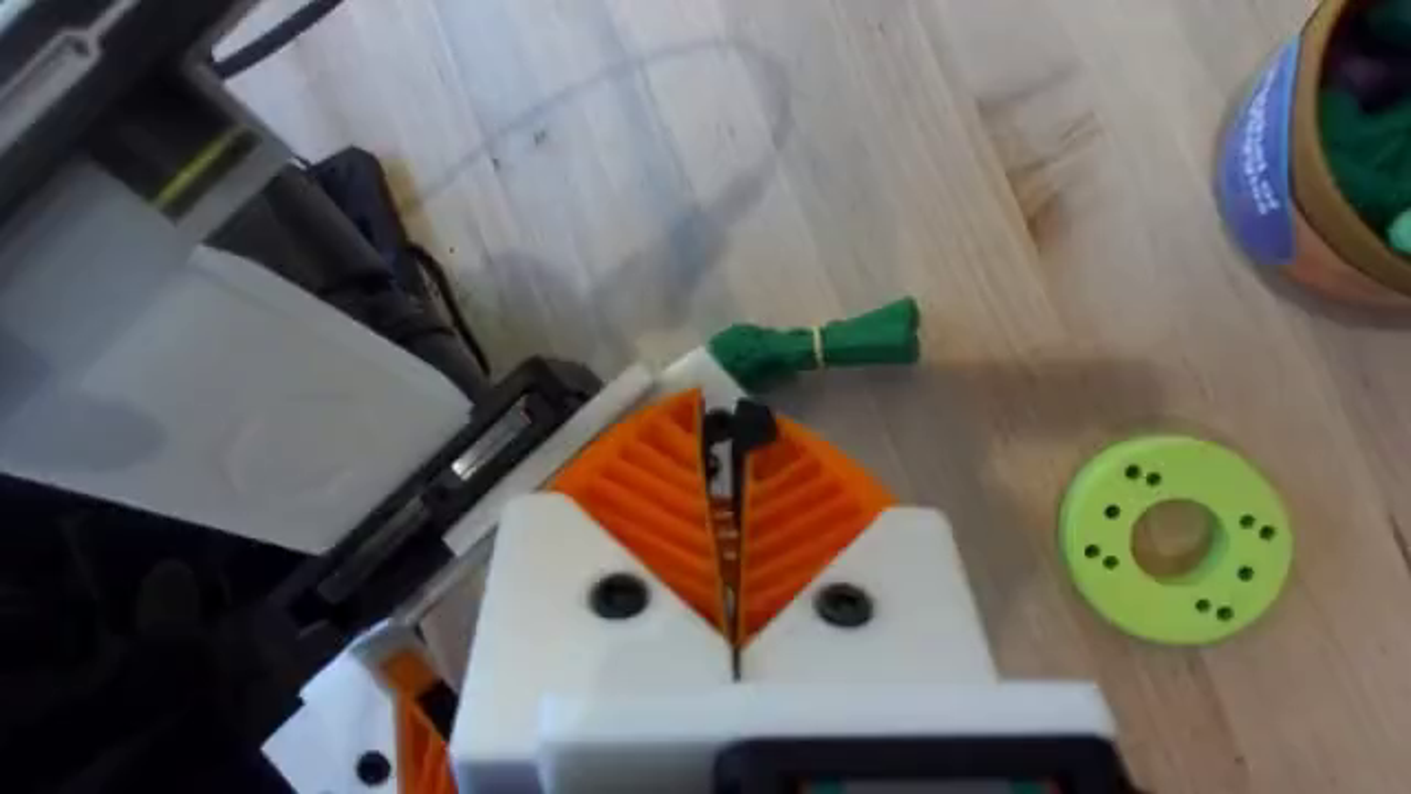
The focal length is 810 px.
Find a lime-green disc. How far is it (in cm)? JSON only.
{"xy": [1176, 537], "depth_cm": 35.6}
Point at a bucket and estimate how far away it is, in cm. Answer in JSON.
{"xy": [1321, 164], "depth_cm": 25.4}
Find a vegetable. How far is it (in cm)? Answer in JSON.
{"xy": [814, 342], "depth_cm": 36.1}
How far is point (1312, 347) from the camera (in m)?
0.345
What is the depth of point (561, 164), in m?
0.408
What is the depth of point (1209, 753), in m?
0.357
